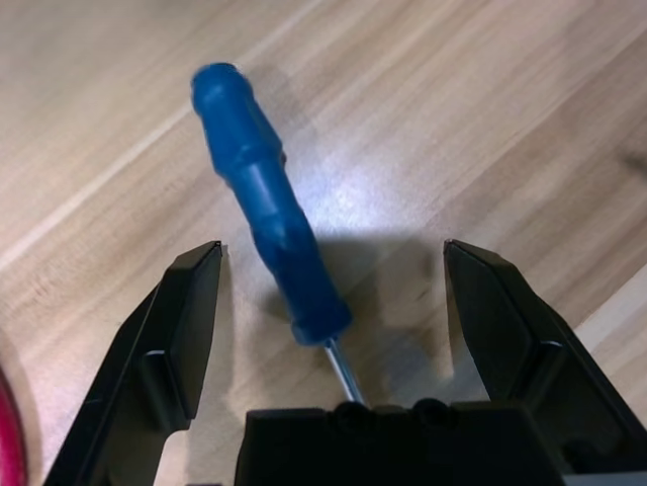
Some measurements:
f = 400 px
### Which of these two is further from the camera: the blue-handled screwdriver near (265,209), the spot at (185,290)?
blue-handled screwdriver near (265,209)

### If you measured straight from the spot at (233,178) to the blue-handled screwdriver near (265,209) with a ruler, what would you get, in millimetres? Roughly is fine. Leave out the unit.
15

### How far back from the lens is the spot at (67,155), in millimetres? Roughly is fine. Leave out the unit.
151

